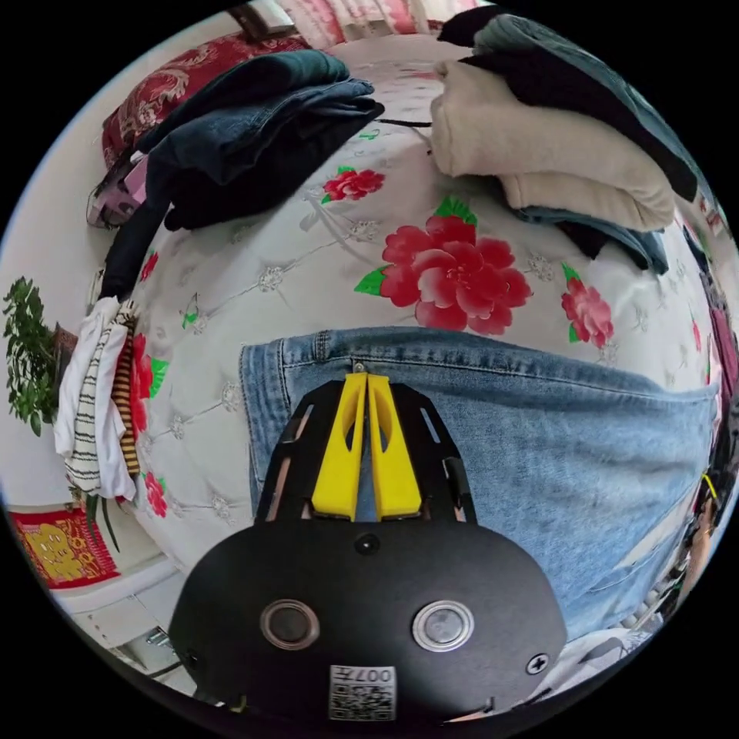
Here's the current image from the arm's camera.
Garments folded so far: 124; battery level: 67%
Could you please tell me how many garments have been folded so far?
124 garments

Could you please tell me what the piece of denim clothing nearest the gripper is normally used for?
Wearing on the legs

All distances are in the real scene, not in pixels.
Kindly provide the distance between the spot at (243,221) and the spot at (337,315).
About 9 inches

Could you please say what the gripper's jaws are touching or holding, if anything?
The light blue jeans

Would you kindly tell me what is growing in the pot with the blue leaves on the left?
The plant's leaves are green, not blue.

